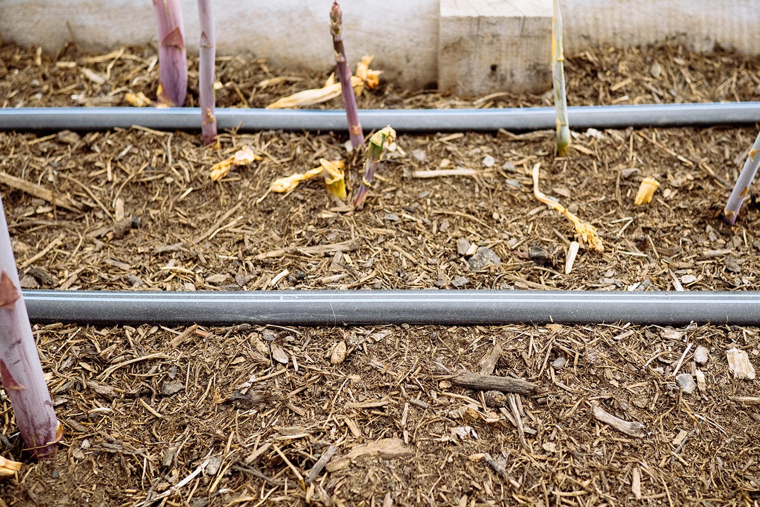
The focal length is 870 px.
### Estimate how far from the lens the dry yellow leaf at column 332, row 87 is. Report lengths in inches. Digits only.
27

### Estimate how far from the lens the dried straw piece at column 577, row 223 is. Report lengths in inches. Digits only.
23

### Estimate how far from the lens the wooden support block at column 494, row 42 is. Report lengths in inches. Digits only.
26

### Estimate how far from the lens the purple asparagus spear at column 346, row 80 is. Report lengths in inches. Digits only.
22

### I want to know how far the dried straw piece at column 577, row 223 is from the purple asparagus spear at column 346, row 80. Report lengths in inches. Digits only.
7

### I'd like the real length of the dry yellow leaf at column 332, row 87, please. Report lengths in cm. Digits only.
9

